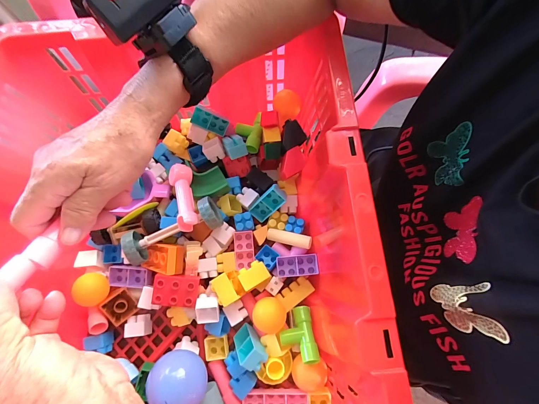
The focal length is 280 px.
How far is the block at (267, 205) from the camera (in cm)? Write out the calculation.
Endpoints: (253, 217), (282, 190)
Physical span ≈ 5.0 cm
Span in pixels = sqrt((282 - 253)^2 + (217 - 190)^2) = 40 px
Distance = focal length * physical span / span in pixels = 280 * 5.0 / 40 = 35.0 cm
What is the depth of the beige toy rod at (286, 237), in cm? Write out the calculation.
Endpoints: (266, 233), (311, 243)
Physical span ≈ 5.7 cm
Span in pixels = sqrt((311 - 266)^2 + (243 - 233)^2) = 46 px
Distance = focal length * physical span / span in pixels = 280 * 5.7 / 46 = 34.7 cm
